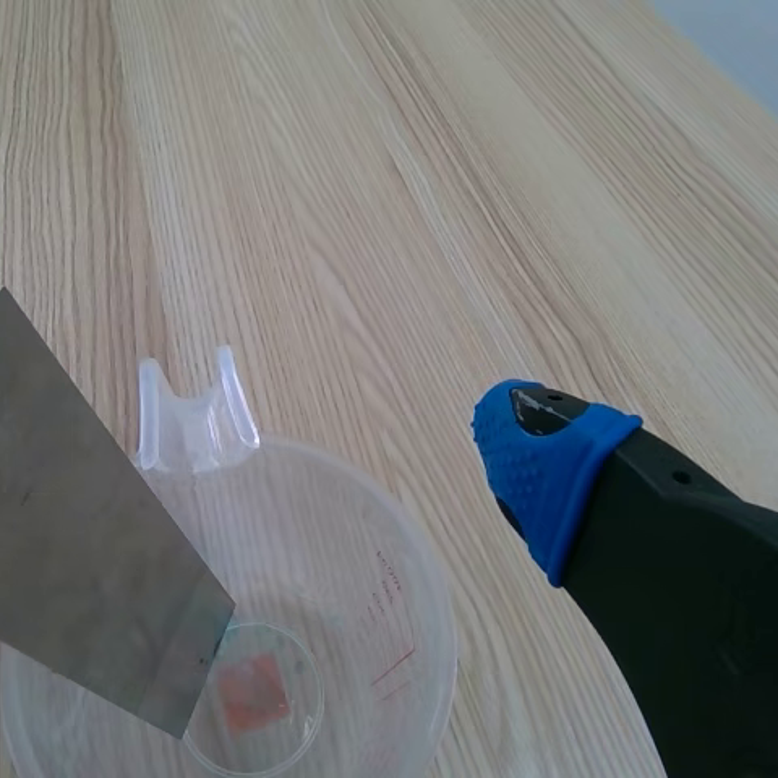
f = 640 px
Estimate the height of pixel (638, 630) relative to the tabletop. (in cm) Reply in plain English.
It's 13.6 cm up.

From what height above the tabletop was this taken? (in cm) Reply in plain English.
It's 22.4 cm up.

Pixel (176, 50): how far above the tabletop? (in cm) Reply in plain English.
Its height is 0.0 cm.

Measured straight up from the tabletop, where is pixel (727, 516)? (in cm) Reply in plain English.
Its height is 15.9 cm.

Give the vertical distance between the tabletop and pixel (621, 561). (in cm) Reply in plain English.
It's 13.9 cm up.

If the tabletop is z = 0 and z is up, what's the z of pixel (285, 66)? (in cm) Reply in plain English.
Its height is 0.0 cm.

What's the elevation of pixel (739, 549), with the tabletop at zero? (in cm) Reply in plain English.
It's 15.9 cm up.

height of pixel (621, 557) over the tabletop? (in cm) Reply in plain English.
Its height is 13.9 cm.

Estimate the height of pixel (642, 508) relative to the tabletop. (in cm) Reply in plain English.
Its height is 14.8 cm.

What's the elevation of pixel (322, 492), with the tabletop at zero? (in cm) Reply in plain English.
It's 8.3 cm up.

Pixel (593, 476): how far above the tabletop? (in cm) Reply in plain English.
Its height is 14.2 cm.

